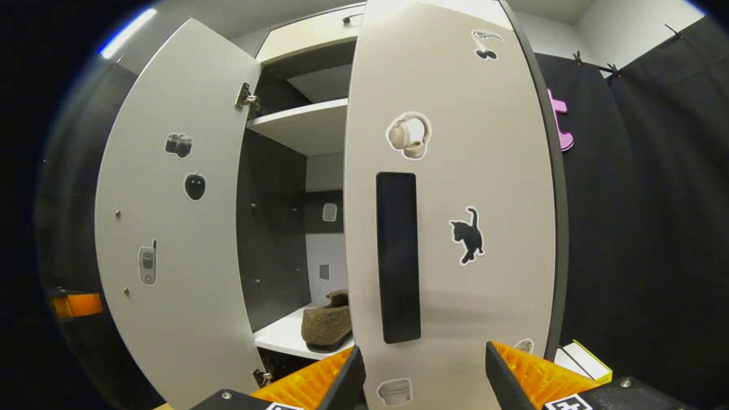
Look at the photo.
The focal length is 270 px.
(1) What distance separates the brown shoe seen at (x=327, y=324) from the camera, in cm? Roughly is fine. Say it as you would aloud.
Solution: forty centimetres
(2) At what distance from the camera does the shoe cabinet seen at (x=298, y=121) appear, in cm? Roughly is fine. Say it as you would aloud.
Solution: forty-nine centimetres
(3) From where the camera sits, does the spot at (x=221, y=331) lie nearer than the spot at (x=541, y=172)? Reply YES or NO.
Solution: NO
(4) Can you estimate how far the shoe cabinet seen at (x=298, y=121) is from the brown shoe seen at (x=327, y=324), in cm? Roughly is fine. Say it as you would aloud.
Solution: forty-three centimetres
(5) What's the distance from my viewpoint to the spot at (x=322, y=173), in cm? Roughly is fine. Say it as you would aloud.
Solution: seventy-seven centimetres
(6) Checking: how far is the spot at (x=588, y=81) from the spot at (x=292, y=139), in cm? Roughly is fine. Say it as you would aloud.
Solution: one hundred twenty-two centimetres
